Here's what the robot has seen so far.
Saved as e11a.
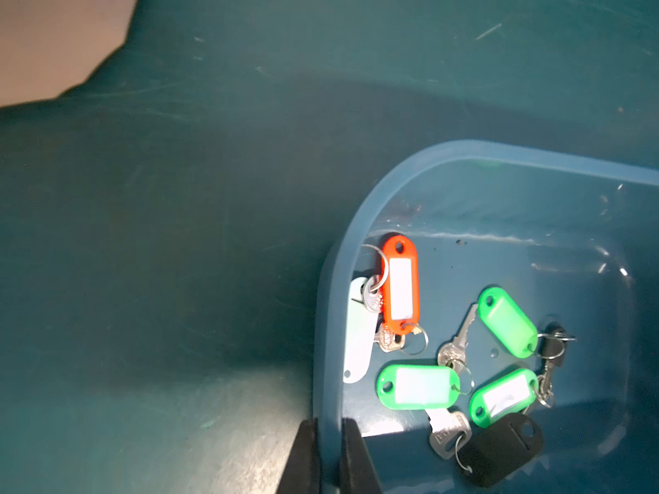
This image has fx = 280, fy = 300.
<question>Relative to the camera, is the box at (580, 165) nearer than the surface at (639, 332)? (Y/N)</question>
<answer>Y</answer>
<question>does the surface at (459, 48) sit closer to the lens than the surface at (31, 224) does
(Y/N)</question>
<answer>N</answer>
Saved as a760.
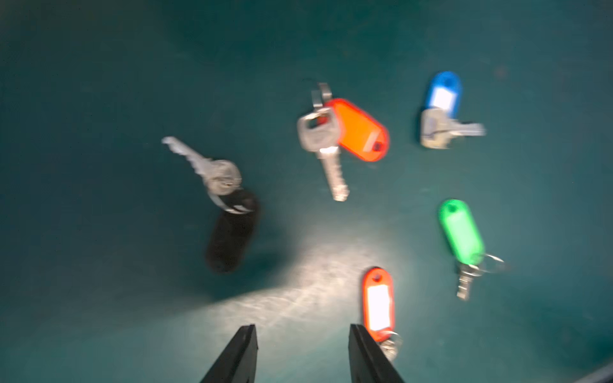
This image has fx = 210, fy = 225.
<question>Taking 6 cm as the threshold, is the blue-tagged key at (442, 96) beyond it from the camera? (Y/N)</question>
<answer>Y</answer>
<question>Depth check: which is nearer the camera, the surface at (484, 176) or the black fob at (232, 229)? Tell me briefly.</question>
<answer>The nearer one is the black fob at (232, 229).</answer>
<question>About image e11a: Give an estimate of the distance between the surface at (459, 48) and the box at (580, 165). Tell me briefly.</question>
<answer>Around 11.5 cm.</answer>
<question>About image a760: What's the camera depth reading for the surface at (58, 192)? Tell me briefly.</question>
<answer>10.6 cm from the camera.</answer>
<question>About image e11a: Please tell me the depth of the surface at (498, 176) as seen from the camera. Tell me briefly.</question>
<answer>About 11.2 cm from the camera.</answer>
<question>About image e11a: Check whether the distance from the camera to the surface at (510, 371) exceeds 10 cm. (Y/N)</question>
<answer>Y</answer>
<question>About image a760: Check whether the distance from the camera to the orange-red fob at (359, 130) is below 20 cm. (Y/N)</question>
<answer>Y</answer>
